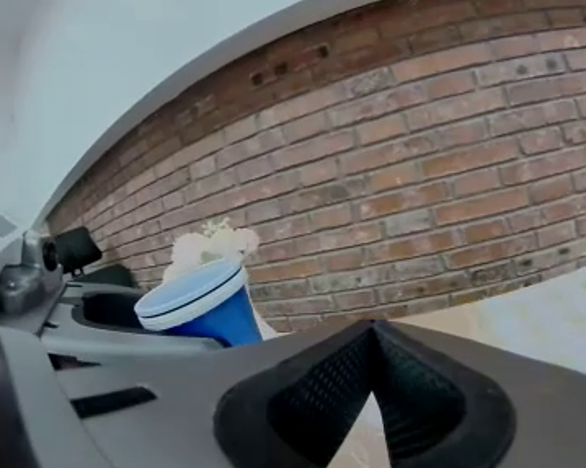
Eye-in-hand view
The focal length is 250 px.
Input: Find the distance between point (296, 149) and the camera.
Output: 609 mm
Input: Next, the distance between point (425, 18) and point (162, 273).
Output: 1220 mm
Input: Can you tell if point (162, 273) is closer to the camera than point (425, 18)?
Output: no
Input: Where along the depth axis is point (284, 191), counting from the camera?
Output: 658 mm
Input: I want to know how far point (456, 118) is from the camera.
Output: 415 mm
Input: Which is nearer to the camera, would you say: point (563, 158) or point (182, 87)?
Output: point (563, 158)
Input: dist point (284, 191) to point (563, 158)?
Output: 705 mm
